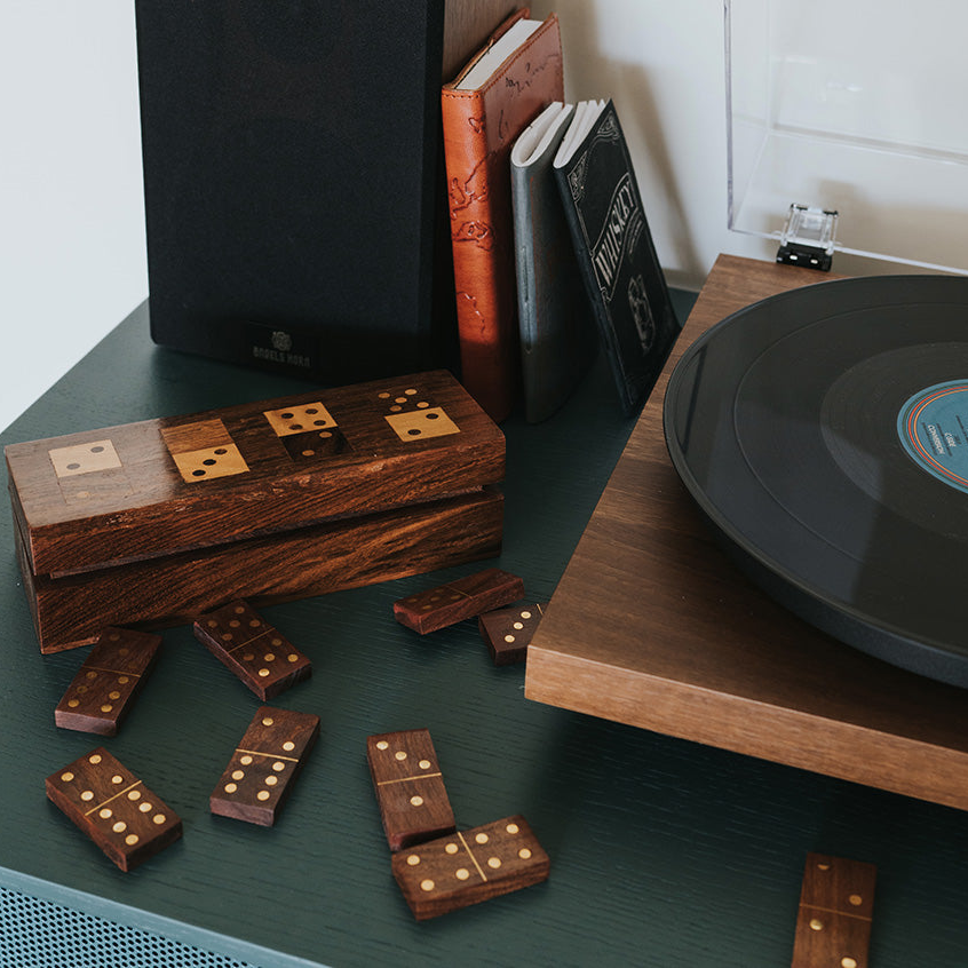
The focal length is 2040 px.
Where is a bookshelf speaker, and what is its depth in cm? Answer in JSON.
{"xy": [314, 90], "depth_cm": 94.3}
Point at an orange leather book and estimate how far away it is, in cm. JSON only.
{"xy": [490, 199], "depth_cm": 94.6}
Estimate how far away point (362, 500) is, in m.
0.872
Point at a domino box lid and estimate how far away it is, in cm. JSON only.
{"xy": [246, 469], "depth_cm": 86.2}
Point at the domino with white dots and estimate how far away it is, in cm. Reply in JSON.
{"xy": [469, 867], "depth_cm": 76.2}
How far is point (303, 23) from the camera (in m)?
0.930
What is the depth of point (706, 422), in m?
0.849
